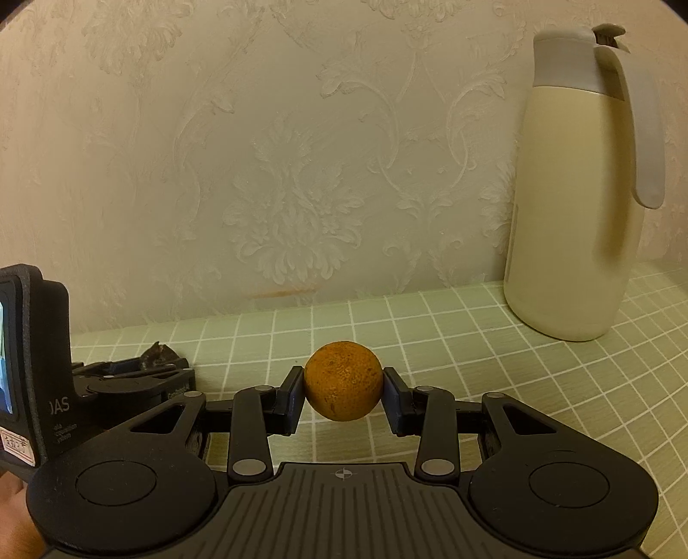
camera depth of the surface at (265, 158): 0.273 m
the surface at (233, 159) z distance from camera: 0.270 m
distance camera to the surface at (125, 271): 0.315 m
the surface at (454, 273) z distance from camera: 0.353 m
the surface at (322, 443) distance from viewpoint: 0.196 m
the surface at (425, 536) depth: 0.040 m
